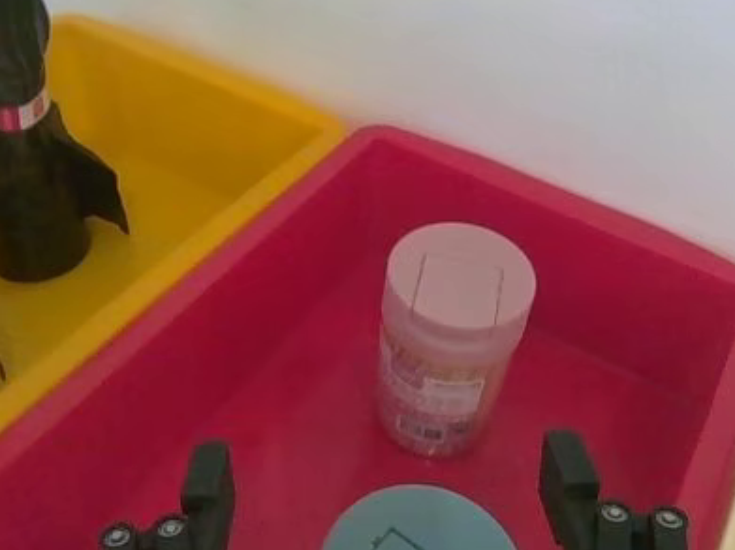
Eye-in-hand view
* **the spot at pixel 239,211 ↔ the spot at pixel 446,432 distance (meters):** 0.113
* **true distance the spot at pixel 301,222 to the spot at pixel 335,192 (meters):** 0.025
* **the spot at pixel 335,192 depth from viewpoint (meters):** 0.307
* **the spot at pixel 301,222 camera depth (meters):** 0.290
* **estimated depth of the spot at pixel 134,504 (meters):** 0.261
